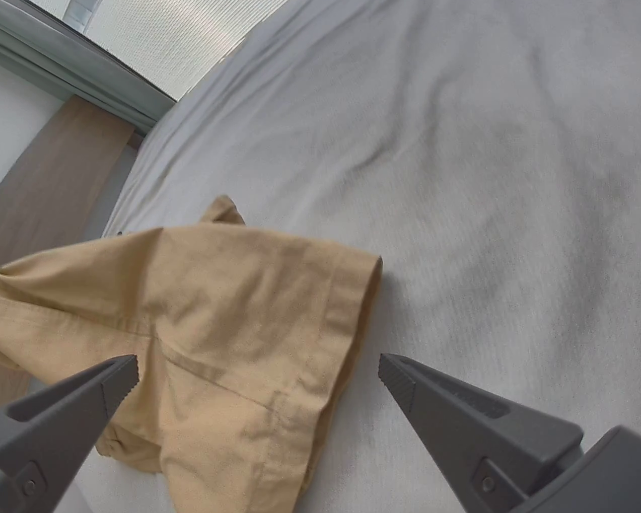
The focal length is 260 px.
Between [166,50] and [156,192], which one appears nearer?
[156,192]

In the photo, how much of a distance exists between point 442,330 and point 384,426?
0.198ft

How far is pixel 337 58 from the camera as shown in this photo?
11.68 inches

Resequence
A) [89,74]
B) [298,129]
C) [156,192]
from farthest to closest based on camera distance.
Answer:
[89,74] → [156,192] → [298,129]

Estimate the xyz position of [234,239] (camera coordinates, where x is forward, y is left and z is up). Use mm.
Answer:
(187, 63, 12)

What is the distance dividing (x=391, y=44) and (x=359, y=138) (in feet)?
0.471

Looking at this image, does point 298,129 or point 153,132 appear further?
point 153,132

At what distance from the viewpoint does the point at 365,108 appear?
0.754ft

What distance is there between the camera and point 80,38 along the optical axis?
2.026 ft

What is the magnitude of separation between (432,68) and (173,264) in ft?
0.954

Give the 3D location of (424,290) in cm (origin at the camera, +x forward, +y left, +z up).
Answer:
(15.2, -6.0, -2.0)

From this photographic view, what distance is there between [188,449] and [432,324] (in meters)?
0.161

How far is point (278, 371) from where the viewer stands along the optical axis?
14.7 cm

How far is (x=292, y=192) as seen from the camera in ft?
0.816

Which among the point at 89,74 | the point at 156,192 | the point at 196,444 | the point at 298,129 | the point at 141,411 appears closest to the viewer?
the point at 196,444

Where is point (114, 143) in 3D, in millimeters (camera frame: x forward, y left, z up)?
(938, 985, 546)

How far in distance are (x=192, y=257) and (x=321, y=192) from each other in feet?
0.403

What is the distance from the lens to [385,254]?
0.569ft

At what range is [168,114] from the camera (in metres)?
0.976

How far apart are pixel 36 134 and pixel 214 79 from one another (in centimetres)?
94.6

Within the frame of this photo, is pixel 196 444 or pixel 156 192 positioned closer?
pixel 196 444

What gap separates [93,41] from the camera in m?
0.673

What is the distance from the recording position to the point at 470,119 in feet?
0.539
